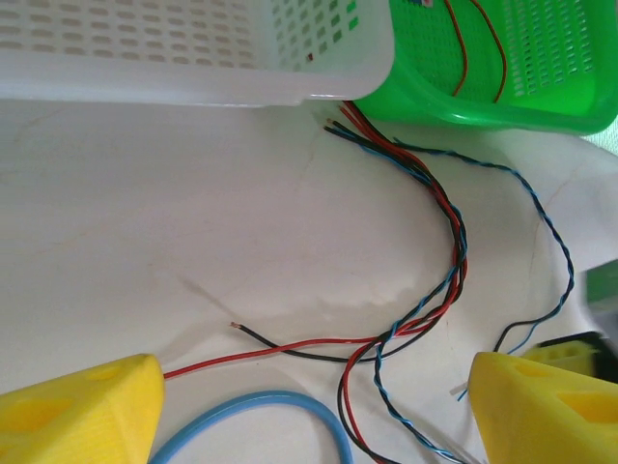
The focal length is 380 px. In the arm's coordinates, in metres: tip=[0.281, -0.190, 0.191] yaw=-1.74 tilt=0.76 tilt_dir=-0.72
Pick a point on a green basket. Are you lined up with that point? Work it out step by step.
Green basket: at (558, 43)
Going straight down, the gripper lands at: (196, 328)
Gap right in the image ≈ 0.314 m
Gap up in the image ≈ 0.259 m
Image right, in the arm's axes = (cos(yaw), sin(yaw)) = (cos(-1.74), sin(-1.74)) = (-0.168, -0.986)
Image up, in the arm's axes = (-sin(yaw), cos(yaw)) = (0.986, -0.168)
Move = gap right * image right + gap up * image up = 0.314 * (-0.168, -0.986) + 0.259 * (0.986, -0.168) = (0.203, -0.353) m
Goal = tip + move = (0.281, -0.190) + (0.203, -0.353) = (0.484, -0.543) m
Length of the move = sqrt(0.203^2 + (-0.353)^2) = 0.407 m
Lined up (within 0.02 m)? 0.407 >= 0.02, so no
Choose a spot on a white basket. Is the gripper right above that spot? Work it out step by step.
White basket: at (185, 52)
Going straight down, the gripper lands at: (196, 328)
Gap right in the image ≈ -0.018 m
Gap up in the image ≈ 0.188 m
Image right, in the arm's axes = (cos(yaw), sin(yaw)) = (cos(-1.74), sin(-1.74)) = (-0.168, -0.986)
Image up, in the arm's axes = (-sin(yaw), cos(yaw)) = (0.986, -0.168)
Move = gap right * image right + gap up * image up = -0.018 * (-0.168, -0.986) + 0.188 * (0.986, -0.168) = (0.188, -0.014) m
Goal = tip + move = (0.281, -0.190) + (0.188, -0.014) = (0.469, -0.204) m
Length of the move = sqrt(0.188^2 + (-0.014)^2) = 0.189 m
Lined up (within 0.02 m)? 0.189 >= 0.02, so no
